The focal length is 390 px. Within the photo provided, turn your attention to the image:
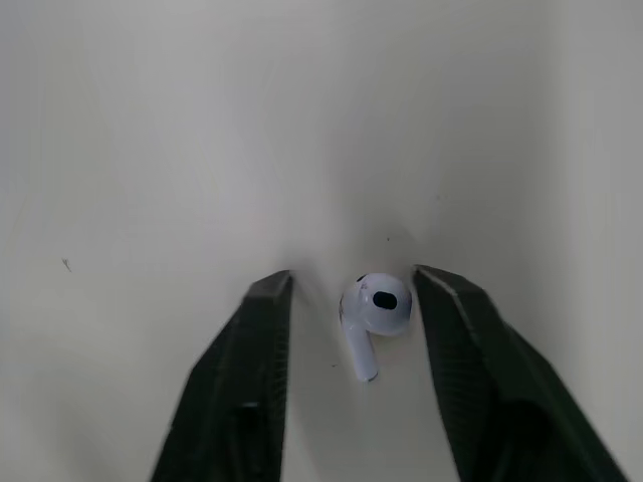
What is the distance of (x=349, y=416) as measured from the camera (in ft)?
0.398

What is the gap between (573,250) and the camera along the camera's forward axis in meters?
0.111

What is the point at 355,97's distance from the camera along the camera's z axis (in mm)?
101

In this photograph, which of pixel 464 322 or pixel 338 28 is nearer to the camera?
pixel 464 322

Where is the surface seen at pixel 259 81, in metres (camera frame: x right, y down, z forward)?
(-0.016, -0.041, 0.100)

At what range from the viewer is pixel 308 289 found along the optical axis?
11.5 cm

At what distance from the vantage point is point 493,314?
70 millimetres

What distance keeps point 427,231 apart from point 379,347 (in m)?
0.038

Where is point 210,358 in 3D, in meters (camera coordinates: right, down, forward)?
(-0.020, 0.020, 0.069)

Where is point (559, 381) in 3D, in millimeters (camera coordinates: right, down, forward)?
(40, 23, 65)

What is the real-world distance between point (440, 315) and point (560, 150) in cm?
6.0

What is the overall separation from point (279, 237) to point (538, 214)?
7.2 centimetres

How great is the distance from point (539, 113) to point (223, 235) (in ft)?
0.299

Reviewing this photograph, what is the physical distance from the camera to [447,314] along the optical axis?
0.253 feet

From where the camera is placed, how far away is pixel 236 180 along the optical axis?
0.108 m

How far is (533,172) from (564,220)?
0.017 metres

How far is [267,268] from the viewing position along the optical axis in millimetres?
114

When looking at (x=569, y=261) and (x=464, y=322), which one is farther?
(x=569, y=261)

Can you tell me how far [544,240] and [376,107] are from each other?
0.060m

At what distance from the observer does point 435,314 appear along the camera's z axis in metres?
0.085

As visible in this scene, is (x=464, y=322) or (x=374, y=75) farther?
(x=374, y=75)
